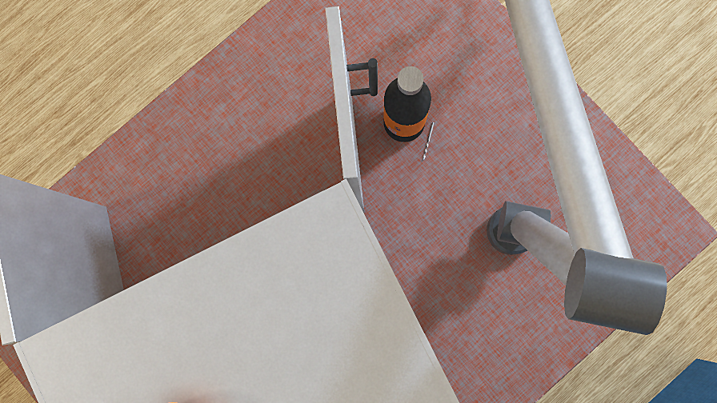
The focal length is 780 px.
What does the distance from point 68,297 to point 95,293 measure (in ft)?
0.295

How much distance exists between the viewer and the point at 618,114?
5.826 ft

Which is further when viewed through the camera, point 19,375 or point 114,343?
point 19,375

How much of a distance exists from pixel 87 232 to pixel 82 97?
2.901 ft

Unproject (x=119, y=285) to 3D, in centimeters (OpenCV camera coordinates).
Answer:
(-33.6, 11.9, 109.9)

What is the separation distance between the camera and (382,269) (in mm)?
753

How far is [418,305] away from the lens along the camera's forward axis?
110.3cm

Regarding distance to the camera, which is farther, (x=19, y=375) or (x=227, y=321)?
(x=19, y=375)

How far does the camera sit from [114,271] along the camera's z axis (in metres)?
1.091

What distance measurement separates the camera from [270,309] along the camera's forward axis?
752 millimetres

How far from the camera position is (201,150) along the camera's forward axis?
113.6 cm

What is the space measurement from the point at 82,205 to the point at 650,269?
74.5 centimetres

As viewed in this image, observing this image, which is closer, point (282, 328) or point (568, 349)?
point (282, 328)

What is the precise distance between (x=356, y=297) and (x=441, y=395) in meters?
0.122

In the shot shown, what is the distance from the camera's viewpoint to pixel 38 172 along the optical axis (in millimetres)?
1796

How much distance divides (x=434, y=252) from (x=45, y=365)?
21.68 inches

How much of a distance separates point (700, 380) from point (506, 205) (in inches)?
33.83

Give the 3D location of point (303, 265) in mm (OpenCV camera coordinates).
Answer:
(-53, 62, 755)

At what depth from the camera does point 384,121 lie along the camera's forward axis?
1.091m

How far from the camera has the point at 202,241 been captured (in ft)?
3.678

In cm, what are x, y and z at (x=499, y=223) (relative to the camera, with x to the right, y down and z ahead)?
(18.6, 2.9, 102.8)
